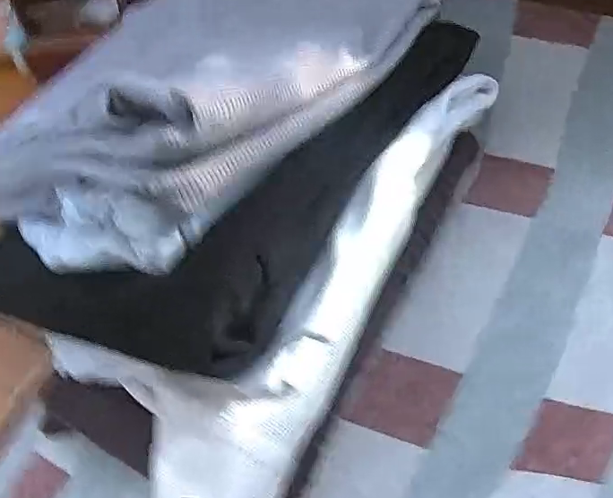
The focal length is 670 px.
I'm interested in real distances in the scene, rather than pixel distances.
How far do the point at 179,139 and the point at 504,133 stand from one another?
1.406 feet

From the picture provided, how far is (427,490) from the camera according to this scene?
17.44 inches

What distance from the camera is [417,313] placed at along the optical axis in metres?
0.55

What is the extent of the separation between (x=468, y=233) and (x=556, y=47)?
0.631 feet

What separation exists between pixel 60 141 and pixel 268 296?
5.77 inches

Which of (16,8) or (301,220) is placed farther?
(16,8)

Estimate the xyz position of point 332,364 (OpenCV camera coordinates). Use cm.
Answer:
(1.6, 7.1, 40.9)

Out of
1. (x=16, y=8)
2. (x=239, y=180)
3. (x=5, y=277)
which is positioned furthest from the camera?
(x=16, y=8)

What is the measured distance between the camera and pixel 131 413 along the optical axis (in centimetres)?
44.4

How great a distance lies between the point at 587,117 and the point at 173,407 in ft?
1.52

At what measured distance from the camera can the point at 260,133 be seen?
0.34m

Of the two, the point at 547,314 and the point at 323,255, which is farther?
the point at 547,314

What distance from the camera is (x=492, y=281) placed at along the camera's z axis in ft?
1.82

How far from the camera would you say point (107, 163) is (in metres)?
0.33

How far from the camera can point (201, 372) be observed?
0.35 metres

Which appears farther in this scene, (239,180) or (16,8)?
(16,8)

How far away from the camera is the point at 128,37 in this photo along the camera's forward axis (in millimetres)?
488

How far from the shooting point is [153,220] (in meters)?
0.34

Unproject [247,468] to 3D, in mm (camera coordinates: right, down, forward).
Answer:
(-38, 131, 389)

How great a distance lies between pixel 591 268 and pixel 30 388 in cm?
53.6

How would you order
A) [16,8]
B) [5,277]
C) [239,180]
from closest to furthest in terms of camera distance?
[239,180] < [5,277] < [16,8]

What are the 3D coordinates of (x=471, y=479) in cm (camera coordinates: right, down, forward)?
(11.5, 16.1, 43.9)

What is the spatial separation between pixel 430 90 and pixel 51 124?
256 mm
